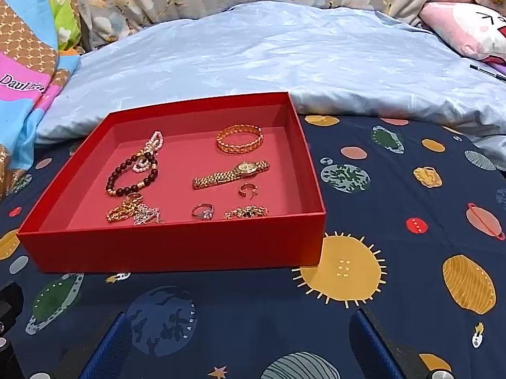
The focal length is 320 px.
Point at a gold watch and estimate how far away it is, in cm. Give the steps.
Pixel: (246, 169)
Edge pixels: (192, 183), (268, 163)
Size in pixels = sqrt((268 - 192)^2 + (183 - 163)^2) = 79 px
Real size: about 8.0 cm
Distance from the camera = focal length * real size / size in pixels = 320 * 8.0 / 79 = 32.4 cm
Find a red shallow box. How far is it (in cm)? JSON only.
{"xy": [65, 234], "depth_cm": 21.2}
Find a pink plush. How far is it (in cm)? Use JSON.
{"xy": [475, 32], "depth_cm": 62.1}
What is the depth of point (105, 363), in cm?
8.7
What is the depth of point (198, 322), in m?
0.21
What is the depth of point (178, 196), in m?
0.31
